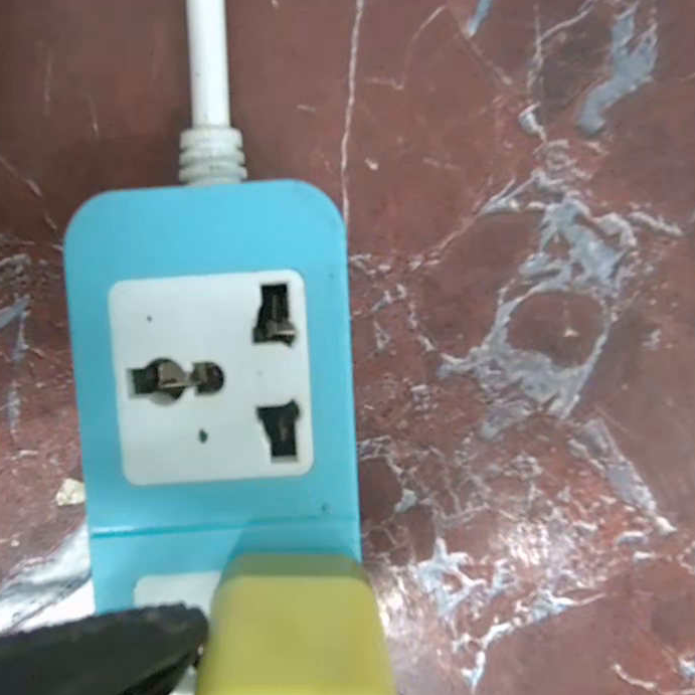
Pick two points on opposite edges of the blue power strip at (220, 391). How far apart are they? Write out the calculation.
Actual size ≈ 4.8 cm
Opposite edges: (77, 404), (351, 380)
Size in the image = √((351 − 77)² + (404 − 380)²) = 275 px
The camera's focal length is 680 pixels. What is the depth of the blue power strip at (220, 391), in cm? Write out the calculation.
Depth = focal length × actual size ÷ size in the image = 680 × 4.8 ÷ 275 = 11.9 cm
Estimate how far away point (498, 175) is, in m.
0.147
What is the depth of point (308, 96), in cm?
14.5
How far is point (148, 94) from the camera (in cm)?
14.5
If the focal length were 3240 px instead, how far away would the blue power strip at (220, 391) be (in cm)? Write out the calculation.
Depth = focal length × actual size ÷ size in the image = 3240 × 4.8 ÷ 275 = 56.6 cm
